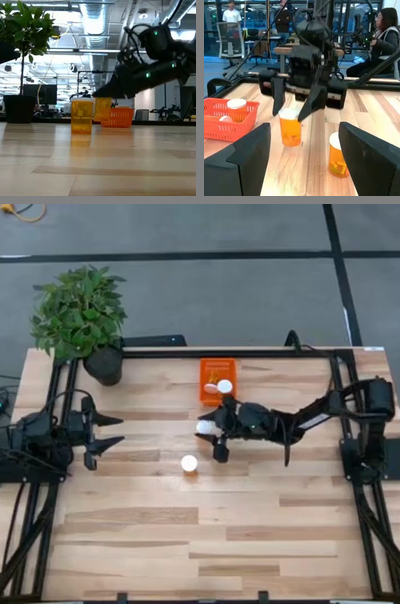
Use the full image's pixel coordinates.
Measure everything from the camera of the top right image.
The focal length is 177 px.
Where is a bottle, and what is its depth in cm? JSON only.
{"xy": [290, 129], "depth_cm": 33.1}
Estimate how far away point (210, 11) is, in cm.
386.8
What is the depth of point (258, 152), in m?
0.08
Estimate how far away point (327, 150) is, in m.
0.37
